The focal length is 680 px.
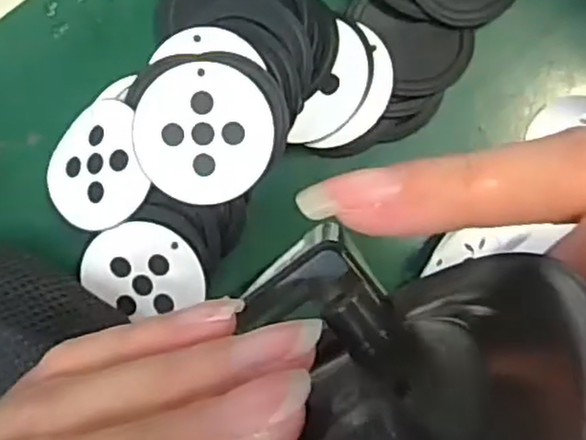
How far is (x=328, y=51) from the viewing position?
318mm

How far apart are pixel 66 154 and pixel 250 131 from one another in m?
0.096

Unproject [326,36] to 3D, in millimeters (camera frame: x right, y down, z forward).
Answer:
(15, -86, 319)

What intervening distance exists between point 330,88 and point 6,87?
164 mm

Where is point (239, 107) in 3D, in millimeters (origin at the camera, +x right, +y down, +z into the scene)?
(-24, -50, 302)

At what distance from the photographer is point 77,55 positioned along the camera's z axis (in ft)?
1.125

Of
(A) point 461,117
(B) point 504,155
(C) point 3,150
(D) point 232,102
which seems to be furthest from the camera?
(A) point 461,117

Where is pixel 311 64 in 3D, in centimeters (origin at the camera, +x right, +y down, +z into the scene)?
(0.8, -7.1, 31.5)

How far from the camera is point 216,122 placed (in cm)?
30.3

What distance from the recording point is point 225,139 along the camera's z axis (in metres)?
0.303

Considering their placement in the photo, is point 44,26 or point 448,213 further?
point 44,26

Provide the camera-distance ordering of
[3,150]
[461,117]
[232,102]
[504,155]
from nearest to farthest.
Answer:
[504,155]
[232,102]
[3,150]
[461,117]

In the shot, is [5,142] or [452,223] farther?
[5,142]

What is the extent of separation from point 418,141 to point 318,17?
0.264 meters

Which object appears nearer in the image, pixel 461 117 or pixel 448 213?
pixel 448 213

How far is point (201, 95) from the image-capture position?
0.988 ft

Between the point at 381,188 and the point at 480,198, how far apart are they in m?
0.014

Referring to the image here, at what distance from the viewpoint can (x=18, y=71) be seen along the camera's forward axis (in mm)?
340

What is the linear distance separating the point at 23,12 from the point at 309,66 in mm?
154

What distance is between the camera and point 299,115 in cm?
32.2

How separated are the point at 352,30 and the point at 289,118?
53mm

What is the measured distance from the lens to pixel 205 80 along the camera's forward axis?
0.986 ft

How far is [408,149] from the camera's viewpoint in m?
0.568
